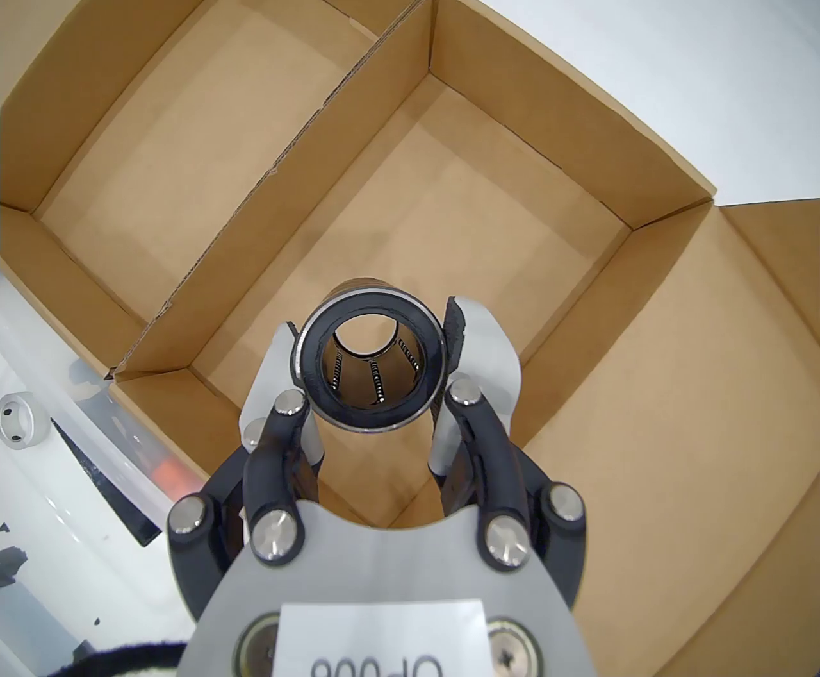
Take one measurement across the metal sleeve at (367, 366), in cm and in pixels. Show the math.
True size ~ 5.0 cm
Edges: (334, 424), (409, 295)
Apparent size = sqrt((409 - 334)**2 + (424 - 295)**2) = 149 px
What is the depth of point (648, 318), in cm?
16.7
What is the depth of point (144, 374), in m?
0.20
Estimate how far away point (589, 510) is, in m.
0.17
